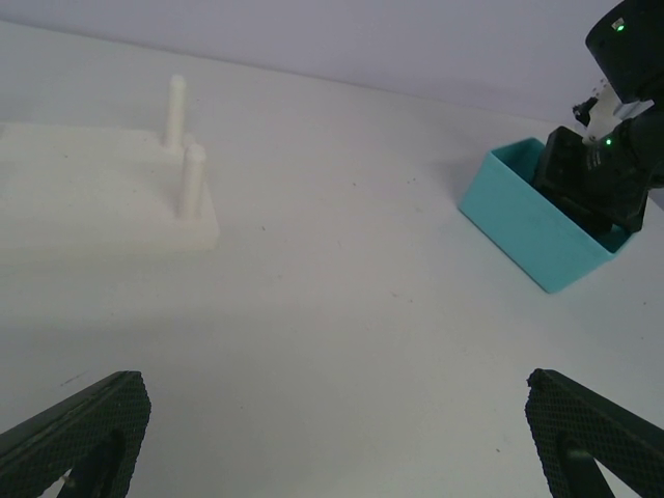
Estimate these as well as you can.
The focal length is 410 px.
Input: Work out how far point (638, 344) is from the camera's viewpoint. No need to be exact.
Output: 38 centimetres
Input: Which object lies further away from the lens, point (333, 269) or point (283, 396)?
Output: point (333, 269)
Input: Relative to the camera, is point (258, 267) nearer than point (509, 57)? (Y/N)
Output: Y
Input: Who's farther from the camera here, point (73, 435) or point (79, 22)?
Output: point (79, 22)
